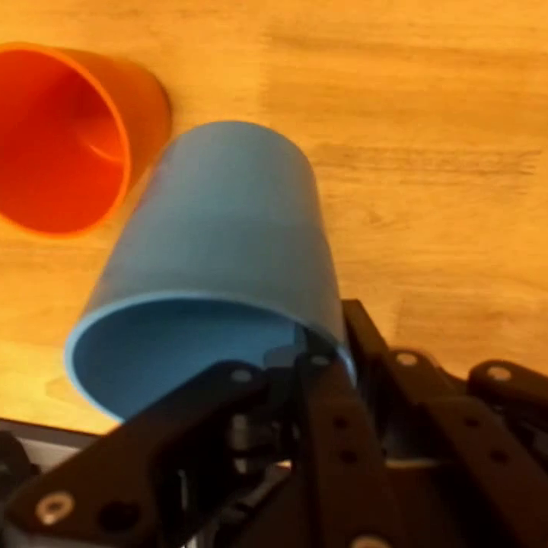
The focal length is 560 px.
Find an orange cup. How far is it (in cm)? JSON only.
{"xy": [61, 113], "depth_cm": 28.7}
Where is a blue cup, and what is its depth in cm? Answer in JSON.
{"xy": [216, 284], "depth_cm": 12.4}
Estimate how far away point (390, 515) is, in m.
0.073
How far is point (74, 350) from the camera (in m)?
0.141
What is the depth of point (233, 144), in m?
0.177
